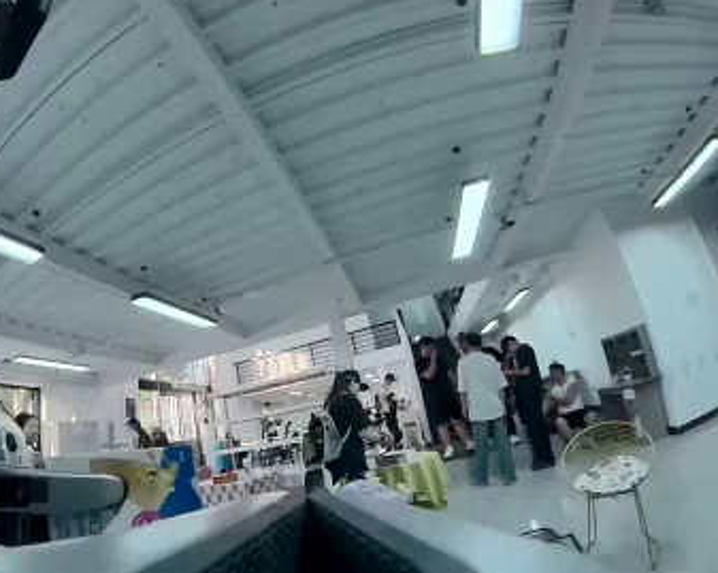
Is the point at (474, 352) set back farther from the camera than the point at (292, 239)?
Yep.
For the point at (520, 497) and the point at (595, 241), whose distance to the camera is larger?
The point at (595, 241).
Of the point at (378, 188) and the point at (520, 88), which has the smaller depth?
The point at (520, 88).
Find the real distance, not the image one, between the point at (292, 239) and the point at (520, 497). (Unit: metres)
Approx. 3.30 m.
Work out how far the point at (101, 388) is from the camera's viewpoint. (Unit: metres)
Approx. 3.91 m.
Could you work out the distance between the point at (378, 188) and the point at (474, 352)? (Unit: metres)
Approx. 2.11 m.
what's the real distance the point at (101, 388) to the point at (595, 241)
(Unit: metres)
Approx. 7.39 m.
